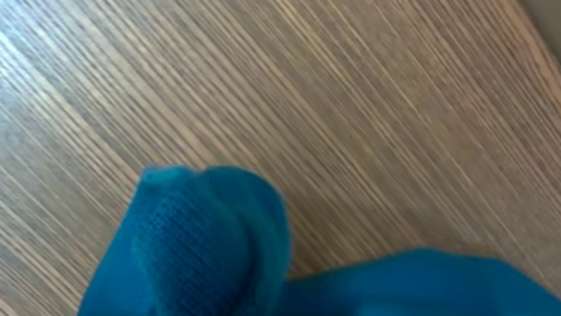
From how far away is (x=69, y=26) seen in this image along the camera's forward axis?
0.176 meters

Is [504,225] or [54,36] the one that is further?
[504,225]

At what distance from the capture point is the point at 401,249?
0.745ft

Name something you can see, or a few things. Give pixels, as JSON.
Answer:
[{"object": "blue shirt", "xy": [207, 268]}]

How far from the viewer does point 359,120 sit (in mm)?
218

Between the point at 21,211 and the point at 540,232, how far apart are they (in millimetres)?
237

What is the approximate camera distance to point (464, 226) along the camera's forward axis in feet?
0.780

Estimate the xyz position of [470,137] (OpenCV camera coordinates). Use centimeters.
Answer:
(8.6, -0.9, 23.8)

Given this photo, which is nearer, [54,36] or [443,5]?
[54,36]

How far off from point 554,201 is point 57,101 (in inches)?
9.20

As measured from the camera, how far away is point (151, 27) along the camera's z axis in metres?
0.187

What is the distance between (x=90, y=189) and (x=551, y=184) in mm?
216

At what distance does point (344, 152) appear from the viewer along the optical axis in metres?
0.216

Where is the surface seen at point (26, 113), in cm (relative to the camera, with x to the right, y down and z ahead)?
(-9.5, -1.7, 17.1)

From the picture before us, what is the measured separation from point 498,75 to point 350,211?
3.80 inches

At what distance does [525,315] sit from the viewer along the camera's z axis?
0.252 metres

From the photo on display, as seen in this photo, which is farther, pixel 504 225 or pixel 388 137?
pixel 504 225

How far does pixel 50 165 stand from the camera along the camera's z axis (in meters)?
0.174
